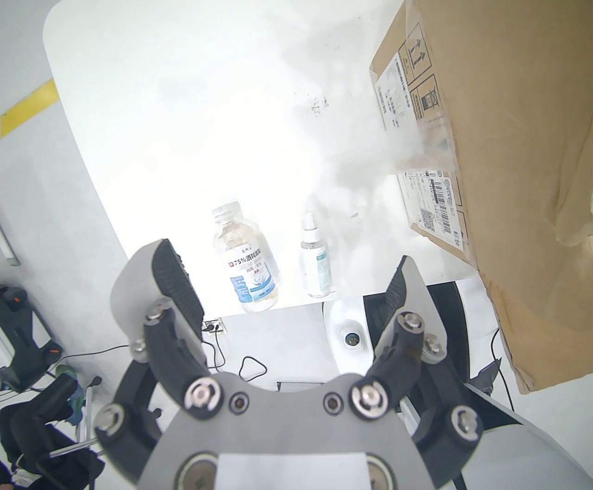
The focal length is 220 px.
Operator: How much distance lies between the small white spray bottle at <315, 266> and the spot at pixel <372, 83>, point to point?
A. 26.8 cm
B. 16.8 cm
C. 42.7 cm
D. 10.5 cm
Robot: A
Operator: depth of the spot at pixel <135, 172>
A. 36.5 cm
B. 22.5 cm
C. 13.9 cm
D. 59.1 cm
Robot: A
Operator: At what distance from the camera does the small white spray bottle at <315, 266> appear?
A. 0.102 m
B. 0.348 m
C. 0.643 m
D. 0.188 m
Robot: B
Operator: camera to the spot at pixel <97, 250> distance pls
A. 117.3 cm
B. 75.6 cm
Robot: A
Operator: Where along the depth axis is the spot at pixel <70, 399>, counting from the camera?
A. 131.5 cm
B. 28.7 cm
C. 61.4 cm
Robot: A
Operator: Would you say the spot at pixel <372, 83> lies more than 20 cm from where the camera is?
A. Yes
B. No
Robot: A
